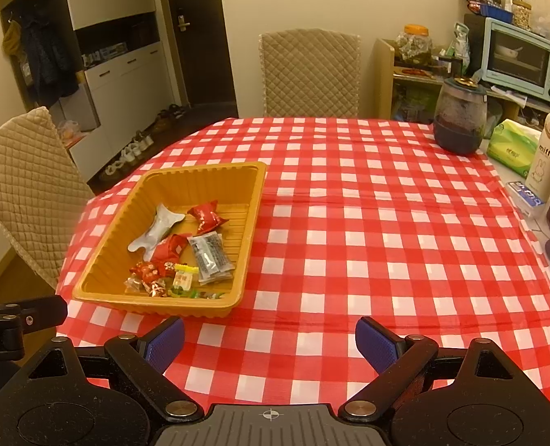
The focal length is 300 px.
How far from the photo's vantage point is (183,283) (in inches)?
14.31

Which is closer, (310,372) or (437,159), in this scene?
(310,372)

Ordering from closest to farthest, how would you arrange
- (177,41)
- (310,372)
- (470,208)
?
(310,372) < (470,208) < (177,41)

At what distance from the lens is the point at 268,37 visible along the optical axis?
44.50 inches

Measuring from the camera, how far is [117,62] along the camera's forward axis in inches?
83.06

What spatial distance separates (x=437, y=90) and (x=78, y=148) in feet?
7.68

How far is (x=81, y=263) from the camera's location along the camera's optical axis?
0.43m

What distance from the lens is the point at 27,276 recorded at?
1531mm

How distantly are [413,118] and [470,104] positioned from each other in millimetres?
942

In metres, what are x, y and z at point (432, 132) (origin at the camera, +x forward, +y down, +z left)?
(0.685, -0.238, -0.401)

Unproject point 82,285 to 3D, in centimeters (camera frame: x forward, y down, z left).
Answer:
(31.2, 7.2, 23.5)

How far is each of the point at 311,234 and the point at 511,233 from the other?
13.57 inches

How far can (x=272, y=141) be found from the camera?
0.68m

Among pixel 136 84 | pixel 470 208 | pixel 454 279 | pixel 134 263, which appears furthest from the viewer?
pixel 136 84

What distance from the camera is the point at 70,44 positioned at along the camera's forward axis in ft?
5.21

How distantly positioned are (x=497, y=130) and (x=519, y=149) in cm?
7.3

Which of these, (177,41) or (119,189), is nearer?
(119,189)

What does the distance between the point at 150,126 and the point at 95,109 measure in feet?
2.60

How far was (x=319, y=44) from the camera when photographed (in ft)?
3.70

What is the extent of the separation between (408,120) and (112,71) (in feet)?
7.43

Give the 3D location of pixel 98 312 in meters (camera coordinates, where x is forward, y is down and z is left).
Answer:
(0.352, 0.119, 0.242)

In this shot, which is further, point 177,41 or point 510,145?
point 177,41

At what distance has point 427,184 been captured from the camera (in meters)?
0.52
